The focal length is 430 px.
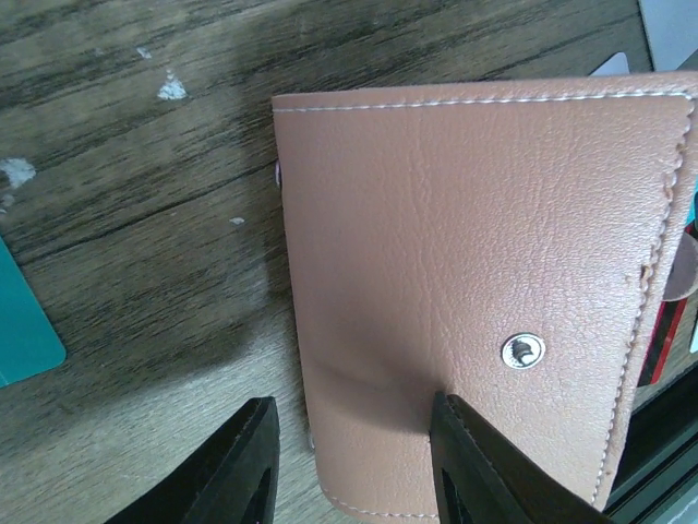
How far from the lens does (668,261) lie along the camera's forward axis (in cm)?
8.0

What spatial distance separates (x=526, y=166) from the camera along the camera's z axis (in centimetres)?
7.5

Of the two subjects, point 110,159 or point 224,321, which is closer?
point 110,159

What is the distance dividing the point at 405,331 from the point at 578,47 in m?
0.105

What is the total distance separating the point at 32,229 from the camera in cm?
8.4

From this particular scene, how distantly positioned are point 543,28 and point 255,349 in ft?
0.393

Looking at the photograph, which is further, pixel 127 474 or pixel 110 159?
pixel 127 474

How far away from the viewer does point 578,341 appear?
8.7cm

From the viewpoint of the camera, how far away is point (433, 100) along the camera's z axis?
0.074 metres

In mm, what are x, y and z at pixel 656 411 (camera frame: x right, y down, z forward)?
(167, 80, 233)

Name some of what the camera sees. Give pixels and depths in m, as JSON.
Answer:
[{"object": "snap stud", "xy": [522, 350], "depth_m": 0.089}]

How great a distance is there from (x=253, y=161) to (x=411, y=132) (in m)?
0.040

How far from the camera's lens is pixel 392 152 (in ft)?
0.252

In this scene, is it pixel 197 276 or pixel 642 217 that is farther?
pixel 197 276

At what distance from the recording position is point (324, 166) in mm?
81

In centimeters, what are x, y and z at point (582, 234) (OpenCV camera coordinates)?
(4.3, -0.6, 7.9)

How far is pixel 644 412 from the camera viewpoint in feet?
0.757

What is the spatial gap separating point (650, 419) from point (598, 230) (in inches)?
8.45
